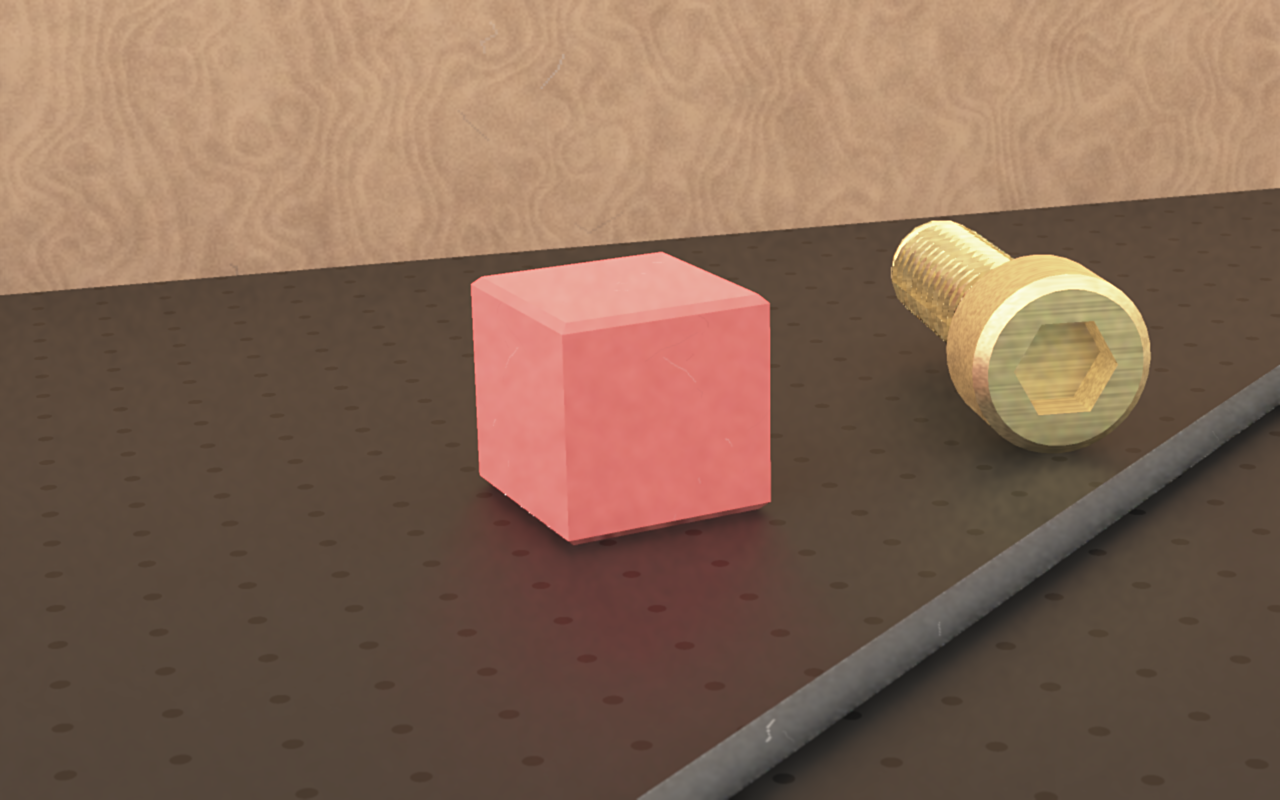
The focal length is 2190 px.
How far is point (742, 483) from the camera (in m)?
0.342
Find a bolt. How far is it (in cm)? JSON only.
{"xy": [1026, 336], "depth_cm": 35.9}
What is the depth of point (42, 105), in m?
0.479
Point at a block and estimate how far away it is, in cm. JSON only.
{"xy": [622, 394], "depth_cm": 32.8}
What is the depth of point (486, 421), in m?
0.354
